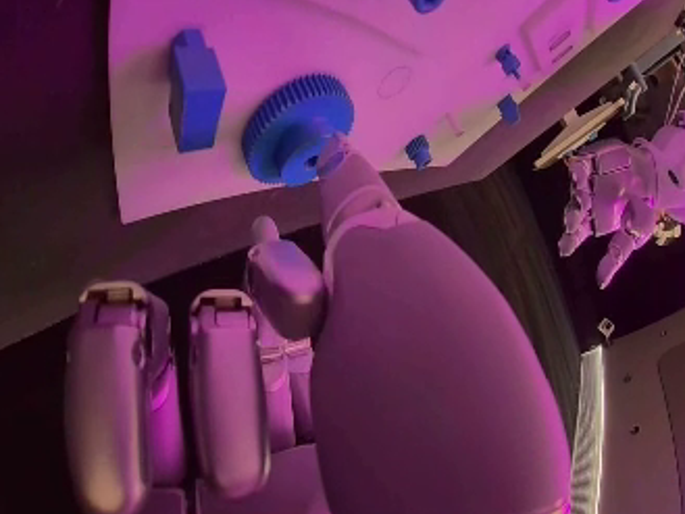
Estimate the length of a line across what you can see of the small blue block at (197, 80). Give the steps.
Real span: about 3.2 cm
Endpoints: (197, 30), (197, 150)
Apparent span = 150 - 30 = 120 px
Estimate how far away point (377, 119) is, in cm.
17.9
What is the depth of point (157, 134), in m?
0.098
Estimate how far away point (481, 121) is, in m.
0.281
